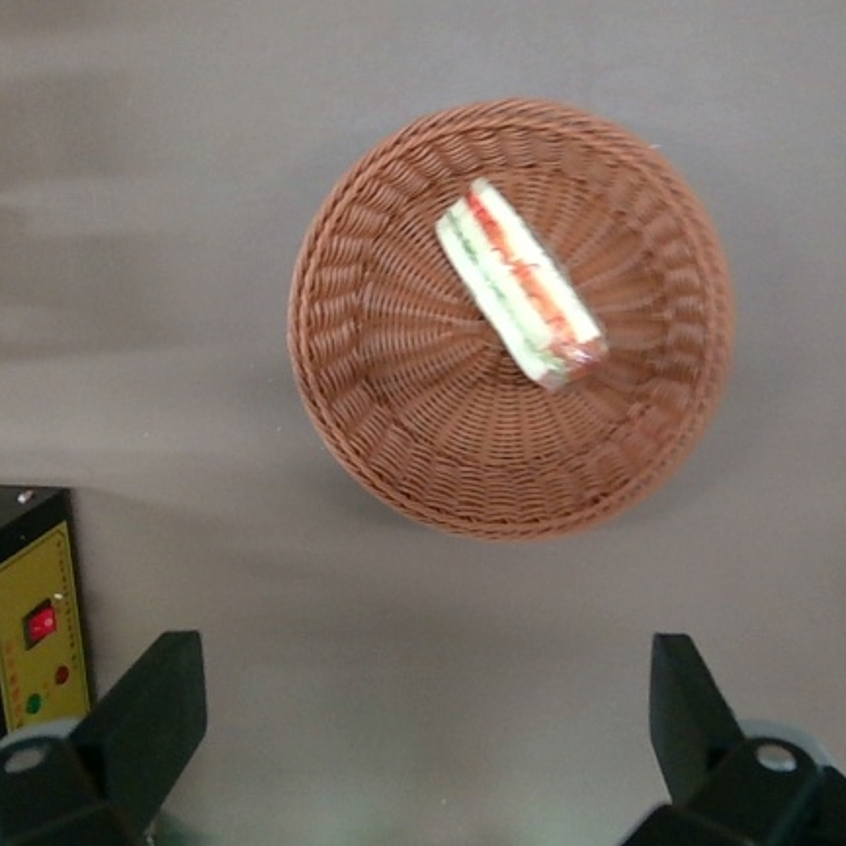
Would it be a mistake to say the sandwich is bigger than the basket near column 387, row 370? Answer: yes
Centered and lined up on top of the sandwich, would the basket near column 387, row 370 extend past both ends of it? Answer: yes
